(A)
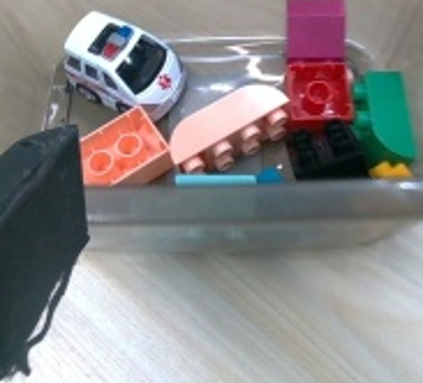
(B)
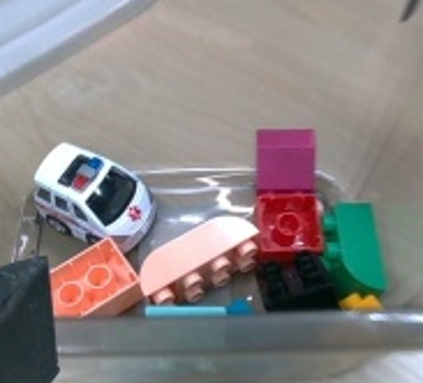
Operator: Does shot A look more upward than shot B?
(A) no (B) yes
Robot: A
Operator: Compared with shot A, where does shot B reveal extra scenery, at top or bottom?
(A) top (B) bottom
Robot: A
